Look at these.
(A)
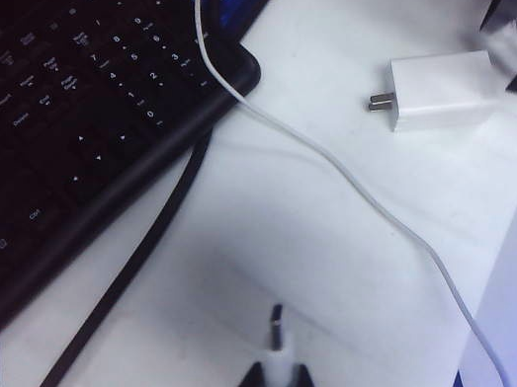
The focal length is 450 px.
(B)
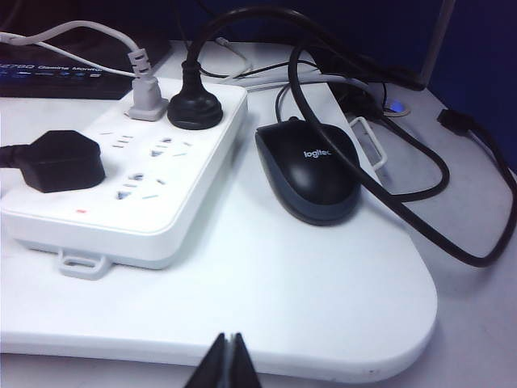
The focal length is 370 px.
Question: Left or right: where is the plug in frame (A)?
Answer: right

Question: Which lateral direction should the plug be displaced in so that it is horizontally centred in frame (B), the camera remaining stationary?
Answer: right

